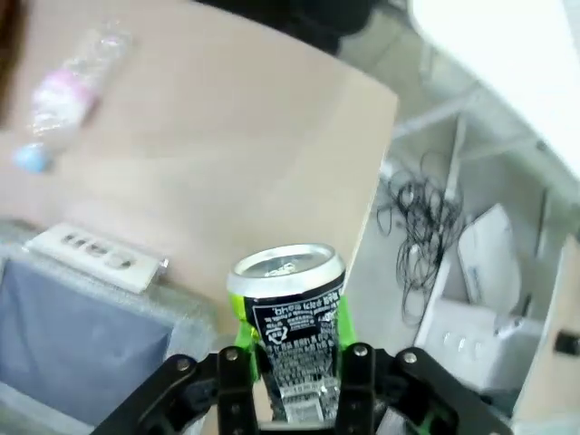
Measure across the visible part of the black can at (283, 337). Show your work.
True size ~ 4.4 cm
Edges: (237, 343), (350, 329)
Size in the image = sqrt((350 - 237)**2 + (343 - 329)**2) = 114 px
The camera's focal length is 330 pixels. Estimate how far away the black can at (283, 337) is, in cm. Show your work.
Depth = focal length * true size / size in the image = 330 * 4.4 / 114 = 12.7 cm
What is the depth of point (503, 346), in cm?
101.6
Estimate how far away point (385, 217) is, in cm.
135.4
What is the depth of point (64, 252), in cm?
22.3
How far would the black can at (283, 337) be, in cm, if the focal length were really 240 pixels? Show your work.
Depth = focal length * true size / size in the image = 240 * 4.4 / 114 = 9.3 cm
